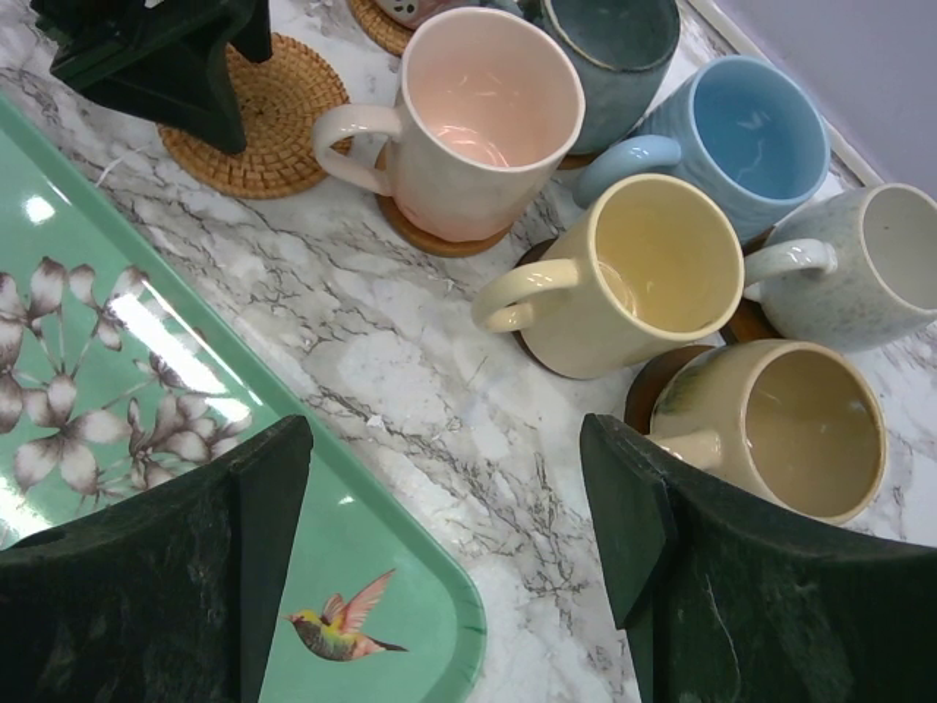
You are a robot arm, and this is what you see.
How far does the pink mug located at 483,123 sit from the gripper fingertips? Use cm.
=> 22.9 cm
does the gripper need to shift right to line up with the tan cup located at 776,416
Answer yes or no.
=> yes
How far is the floral tray located at 128,384 in front of your fingers, counting only the gripper's forward direction? Use cm.
=> 8.7 cm
side-to-side offset of the floral tray located at 128,384 from fingertips
Use cm.
=> 15.9 cm left
How far ahead of the fingertips, along the approach axis, is the tan cup located at 776,416? Use cm.
=> 9.6 cm
